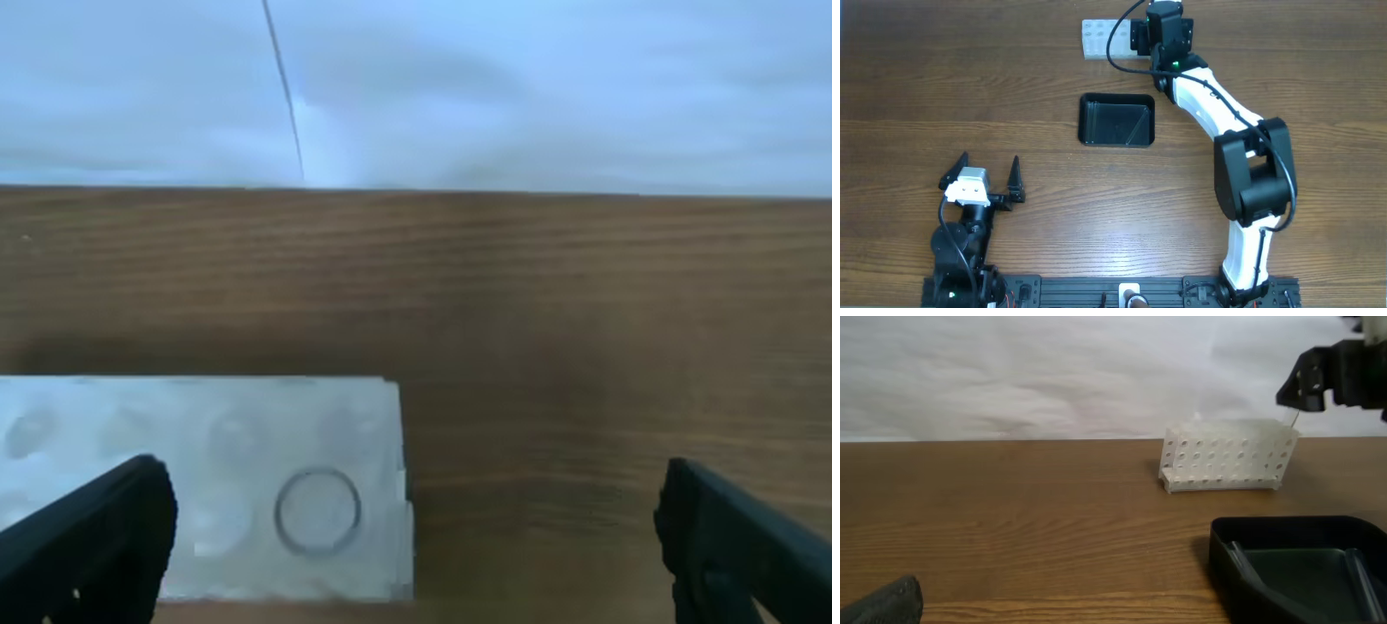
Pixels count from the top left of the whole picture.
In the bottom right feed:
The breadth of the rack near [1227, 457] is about 10.4 centimeters.
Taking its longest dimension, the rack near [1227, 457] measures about 18.8 centimeters.
